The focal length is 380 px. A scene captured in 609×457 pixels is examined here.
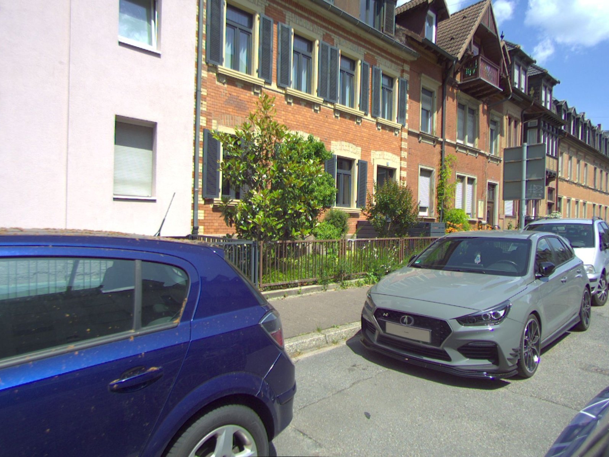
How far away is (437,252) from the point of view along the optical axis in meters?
5.44

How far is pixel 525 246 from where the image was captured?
5175 mm

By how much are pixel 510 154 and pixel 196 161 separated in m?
12.8

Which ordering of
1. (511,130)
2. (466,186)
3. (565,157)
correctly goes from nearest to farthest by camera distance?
(466,186) → (511,130) → (565,157)

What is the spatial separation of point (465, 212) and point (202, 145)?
12.6 metres

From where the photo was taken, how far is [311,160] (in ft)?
31.1

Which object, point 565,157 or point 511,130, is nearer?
point 511,130

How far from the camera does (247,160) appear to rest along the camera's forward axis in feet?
26.1

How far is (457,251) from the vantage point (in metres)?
6.15

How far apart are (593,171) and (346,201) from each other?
104 feet

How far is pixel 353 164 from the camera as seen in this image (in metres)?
13.0

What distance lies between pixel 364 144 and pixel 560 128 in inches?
733

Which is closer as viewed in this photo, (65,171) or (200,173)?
(65,171)

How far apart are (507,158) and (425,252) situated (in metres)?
12.3

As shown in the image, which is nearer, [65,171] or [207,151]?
[65,171]

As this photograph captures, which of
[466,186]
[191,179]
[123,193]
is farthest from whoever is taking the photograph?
[466,186]

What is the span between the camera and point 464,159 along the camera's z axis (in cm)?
1780

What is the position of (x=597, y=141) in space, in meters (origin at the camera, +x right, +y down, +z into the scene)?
(26.24, -7.50, 35.05)

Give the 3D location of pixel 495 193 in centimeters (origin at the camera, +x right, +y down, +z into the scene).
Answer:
(1032, -181, 2093)

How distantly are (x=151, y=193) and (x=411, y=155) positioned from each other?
34.1 ft

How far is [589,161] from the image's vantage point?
1324 inches

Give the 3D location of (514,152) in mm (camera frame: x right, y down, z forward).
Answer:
(8329, -2895, 15417)

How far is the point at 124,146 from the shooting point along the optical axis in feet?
26.2
